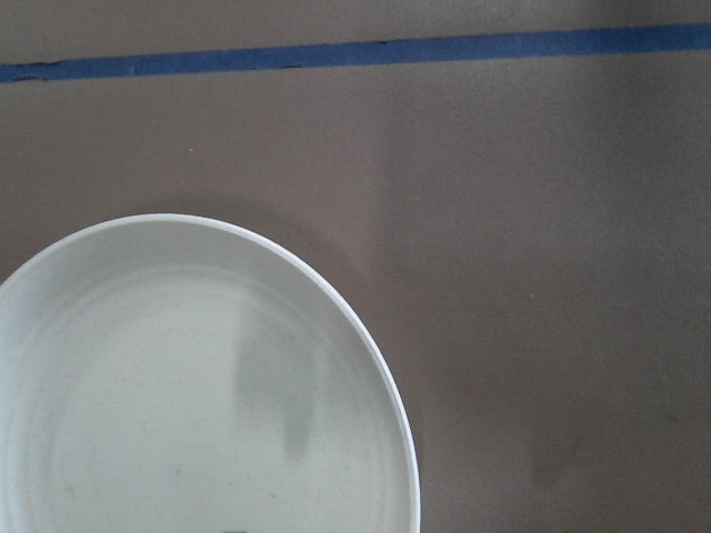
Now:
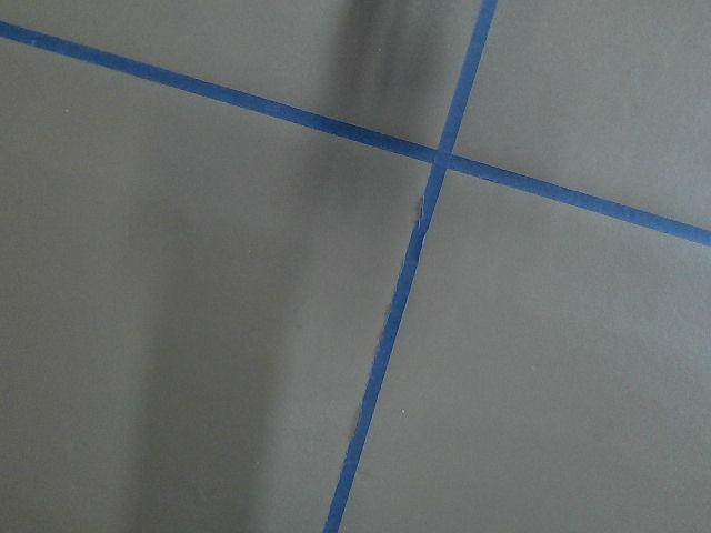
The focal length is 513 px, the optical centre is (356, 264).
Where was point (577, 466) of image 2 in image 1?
out of view
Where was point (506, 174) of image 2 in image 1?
out of view
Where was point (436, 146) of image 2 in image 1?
out of view
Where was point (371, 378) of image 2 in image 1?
out of view
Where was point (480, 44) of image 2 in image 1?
out of view
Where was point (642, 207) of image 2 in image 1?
out of view
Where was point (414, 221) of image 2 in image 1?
out of view
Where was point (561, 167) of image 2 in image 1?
out of view
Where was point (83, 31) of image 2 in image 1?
[196, 32]
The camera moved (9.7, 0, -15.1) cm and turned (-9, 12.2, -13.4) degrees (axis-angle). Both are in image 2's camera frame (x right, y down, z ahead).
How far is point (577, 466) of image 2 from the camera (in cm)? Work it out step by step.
Match in image 1: out of view, so can't triangulate
Depth by eye ~ 36.2 cm
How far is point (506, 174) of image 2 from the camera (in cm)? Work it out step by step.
Match in image 1: out of view, so can't triangulate
Depth by eye ~ 35.1 cm
